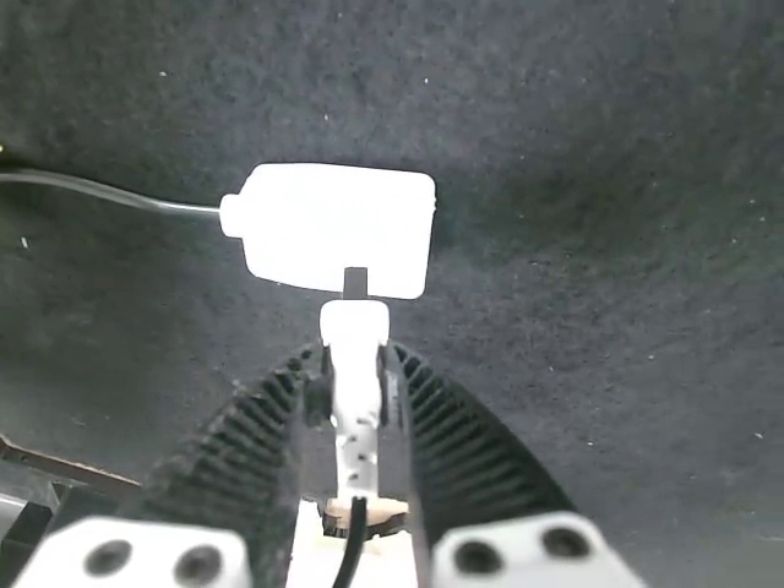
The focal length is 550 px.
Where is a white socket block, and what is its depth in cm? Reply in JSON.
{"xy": [337, 232], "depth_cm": 13.9}
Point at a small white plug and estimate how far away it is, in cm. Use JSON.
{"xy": [353, 355], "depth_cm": 12.9}
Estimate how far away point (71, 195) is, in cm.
15.8
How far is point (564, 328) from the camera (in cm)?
17.6
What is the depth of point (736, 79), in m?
0.125
